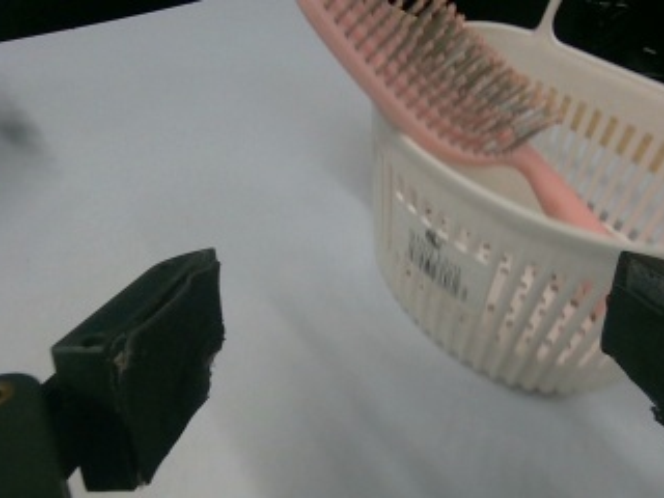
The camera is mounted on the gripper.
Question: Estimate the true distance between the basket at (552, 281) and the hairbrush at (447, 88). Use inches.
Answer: 3.1 inches

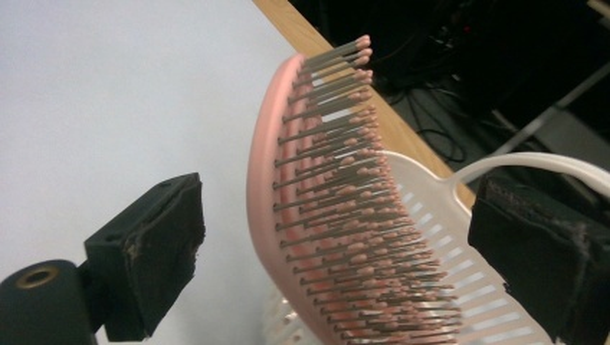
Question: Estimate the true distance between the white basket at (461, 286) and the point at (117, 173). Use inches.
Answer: 9.3 inches

